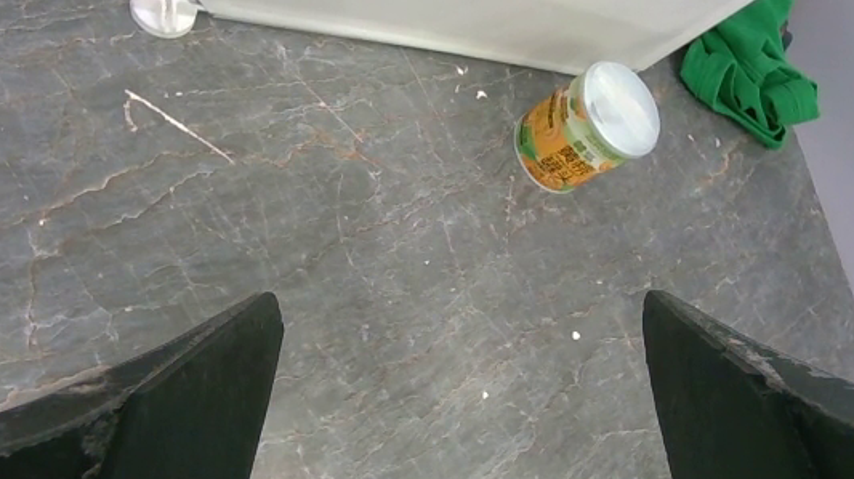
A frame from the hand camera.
Q: Tell me how wide the labelled can at pixel x=598, y=120 is. Measure in centimeters. Return JSON.
A: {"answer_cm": 6.8}
Q: The length of the labelled can at pixel x=598, y=120 is what, in centimeters? Return JSON.
A: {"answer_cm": 11.0}
Q: If I'm looking through this camera, how far away is the labelled can at pixel x=598, y=120, in centimeters? Return JSON.
A: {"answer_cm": 43.9}
